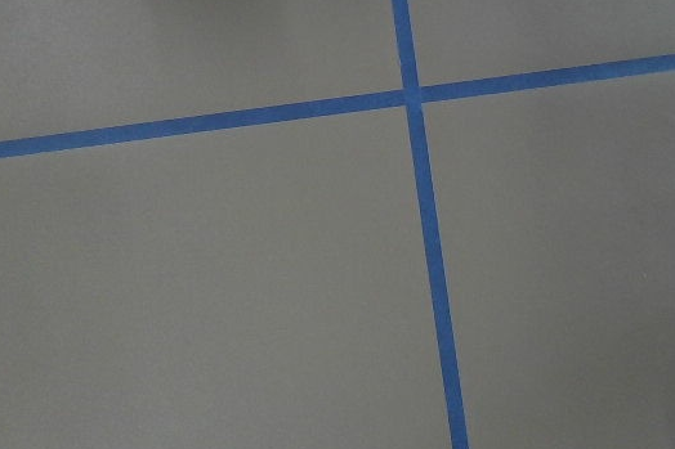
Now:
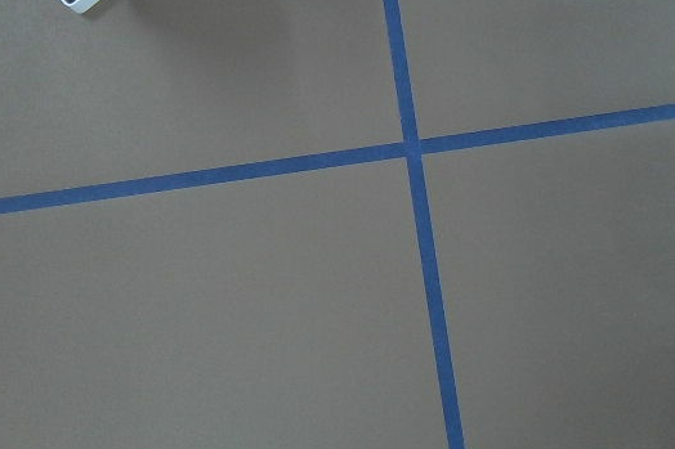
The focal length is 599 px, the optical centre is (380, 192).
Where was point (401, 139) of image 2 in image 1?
[400, 86]
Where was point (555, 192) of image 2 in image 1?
[564, 144]
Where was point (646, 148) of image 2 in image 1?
[660, 99]
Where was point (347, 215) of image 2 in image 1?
[342, 167]
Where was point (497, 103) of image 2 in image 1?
[504, 49]
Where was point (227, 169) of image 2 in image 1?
[214, 116]
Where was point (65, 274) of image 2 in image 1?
[41, 227]
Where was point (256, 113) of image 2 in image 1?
[246, 57]
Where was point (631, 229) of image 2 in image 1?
[643, 185]
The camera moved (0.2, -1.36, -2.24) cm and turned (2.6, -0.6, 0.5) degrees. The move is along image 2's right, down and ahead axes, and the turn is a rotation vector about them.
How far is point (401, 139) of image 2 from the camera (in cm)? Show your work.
In image 1: (400, 86)
Lens distortion: small
Without the rotation = (400, 86) rotated by (-2.6, 0.6, -0.5) degrees = (405, 114)
Disparity in y = 114 - 139 = -25 px
Pixels from centre = 114 - 192 = -78 px
Depth = (focal length * move down - pixels from centre * move ahead) / disparity = (599 * (-1.36) - (-78) * (-2.24)) / (-25) = (-814.64 - 174.72) / (-25) = -989.36 / (-25) = 39.6 cm
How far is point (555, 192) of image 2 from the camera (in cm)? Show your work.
In image 1: (564, 144)
Lens distortion: small
Without the rotation = (564, 144) rotated by (-2.6, 0.6, -0.5) degrees = (570, 170)
Disparity in y = 170 - 192 = -22 px
Pixels from centre = 170 - 192 = -22 px
Depth = (focal length * move down - pixels from centre * move ahead) / disparity = (599 * (-1.36) - (-22) * (-2.24)) / (-22) = (-814.64 - 49.28) / (-22) = -863.92 / (-22) = 39.3 cm
